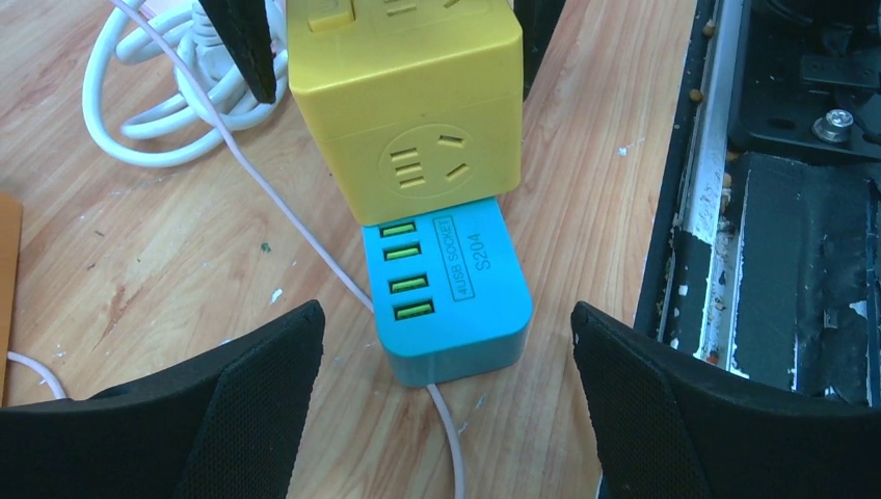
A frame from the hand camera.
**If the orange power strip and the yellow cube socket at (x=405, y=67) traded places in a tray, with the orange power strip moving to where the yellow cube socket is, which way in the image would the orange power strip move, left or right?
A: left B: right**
B: right

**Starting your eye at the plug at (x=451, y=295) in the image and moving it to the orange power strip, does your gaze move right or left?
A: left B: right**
A: left

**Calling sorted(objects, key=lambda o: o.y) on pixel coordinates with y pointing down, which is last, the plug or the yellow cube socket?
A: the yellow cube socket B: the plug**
B: the plug

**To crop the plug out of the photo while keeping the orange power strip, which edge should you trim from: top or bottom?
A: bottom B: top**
A: bottom

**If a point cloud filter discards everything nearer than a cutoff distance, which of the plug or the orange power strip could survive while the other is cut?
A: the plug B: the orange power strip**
B: the orange power strip

